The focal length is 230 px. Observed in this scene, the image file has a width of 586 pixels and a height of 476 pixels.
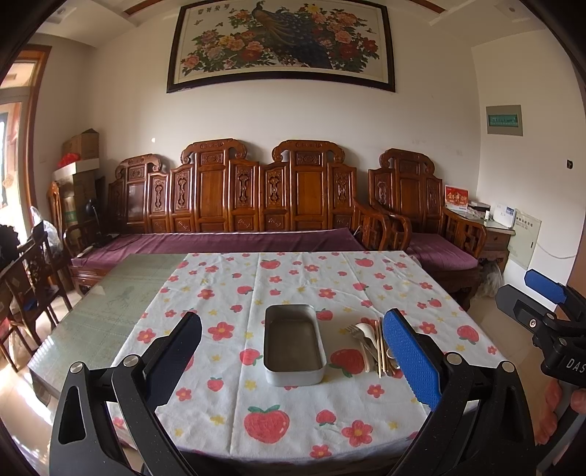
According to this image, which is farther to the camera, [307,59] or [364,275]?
[307,59]

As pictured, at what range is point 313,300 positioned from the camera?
663 millimetres

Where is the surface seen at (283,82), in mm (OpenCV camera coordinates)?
(-69, -1218, 1323)

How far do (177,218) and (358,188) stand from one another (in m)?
1.39

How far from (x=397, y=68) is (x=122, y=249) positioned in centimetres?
251.2

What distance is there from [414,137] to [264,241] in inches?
57.02

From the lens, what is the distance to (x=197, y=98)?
1.33 metres

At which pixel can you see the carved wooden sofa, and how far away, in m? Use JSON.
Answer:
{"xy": [256, 190], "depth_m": 1.541}

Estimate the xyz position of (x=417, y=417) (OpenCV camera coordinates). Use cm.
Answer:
(23.8, 32.0, 28.8)

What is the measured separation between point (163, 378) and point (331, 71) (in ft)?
6.09

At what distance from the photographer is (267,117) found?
1.43 meters

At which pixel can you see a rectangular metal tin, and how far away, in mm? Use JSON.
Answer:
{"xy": [294, 344], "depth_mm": 496}

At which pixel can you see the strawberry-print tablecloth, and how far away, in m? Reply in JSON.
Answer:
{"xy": [227, 370], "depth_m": 0.417}

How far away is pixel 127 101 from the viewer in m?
1.24

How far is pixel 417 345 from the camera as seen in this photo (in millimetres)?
78

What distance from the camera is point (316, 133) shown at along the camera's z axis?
58.37 inches

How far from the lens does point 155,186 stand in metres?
1.50

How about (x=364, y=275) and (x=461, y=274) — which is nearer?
(x=364, y=275)

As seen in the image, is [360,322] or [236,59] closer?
[360,322]

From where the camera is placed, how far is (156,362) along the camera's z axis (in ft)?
0.22
